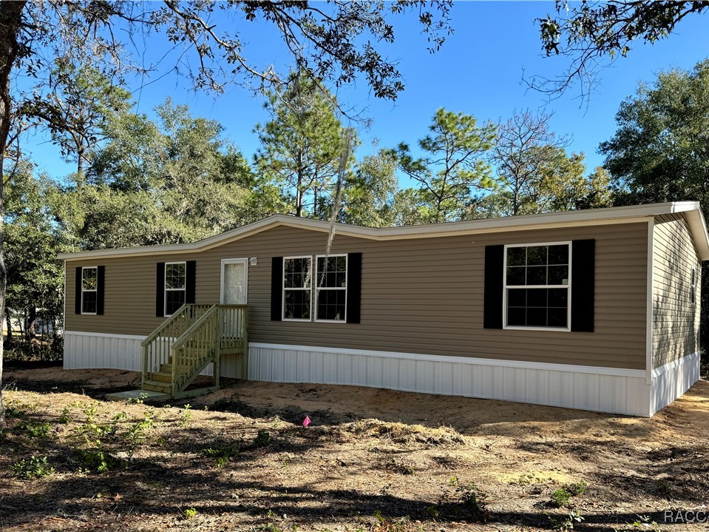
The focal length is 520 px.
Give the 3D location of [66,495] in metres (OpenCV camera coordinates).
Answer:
(-2.28, 1.82, 4.15)

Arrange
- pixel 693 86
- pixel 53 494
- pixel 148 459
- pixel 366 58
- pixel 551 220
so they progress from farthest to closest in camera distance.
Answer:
pixel 693 86
pixel 551 220
pixel 366 58
pixel 148 459
pixel 53 494

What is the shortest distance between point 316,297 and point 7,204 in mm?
15669

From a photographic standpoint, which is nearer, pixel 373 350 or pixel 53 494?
pixel 53 494

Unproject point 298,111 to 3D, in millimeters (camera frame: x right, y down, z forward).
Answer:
(-686, -1887, 6389)

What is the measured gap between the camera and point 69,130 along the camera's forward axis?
276 inches

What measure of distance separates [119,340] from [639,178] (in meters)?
16.4

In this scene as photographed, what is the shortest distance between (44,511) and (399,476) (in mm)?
2887

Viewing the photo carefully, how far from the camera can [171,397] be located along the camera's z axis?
9.57 metres

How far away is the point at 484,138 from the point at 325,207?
8.50m

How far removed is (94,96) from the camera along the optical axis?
740 cm

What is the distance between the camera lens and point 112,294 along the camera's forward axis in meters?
14.2

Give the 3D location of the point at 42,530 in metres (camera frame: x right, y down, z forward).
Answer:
(-2.07, 1.75, 3.47)

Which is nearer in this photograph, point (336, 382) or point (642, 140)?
point (336, 382)

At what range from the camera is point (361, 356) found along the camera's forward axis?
9.97 m

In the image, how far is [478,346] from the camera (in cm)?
869

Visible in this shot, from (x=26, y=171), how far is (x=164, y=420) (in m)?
5.00

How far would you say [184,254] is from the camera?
12.6 meters

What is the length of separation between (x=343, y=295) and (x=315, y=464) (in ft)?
17.5

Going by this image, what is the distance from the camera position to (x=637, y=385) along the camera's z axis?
7325 mm

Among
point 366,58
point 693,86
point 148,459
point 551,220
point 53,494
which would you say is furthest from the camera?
point 693,86

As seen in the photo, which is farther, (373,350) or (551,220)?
(373,350)

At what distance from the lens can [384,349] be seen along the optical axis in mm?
9751
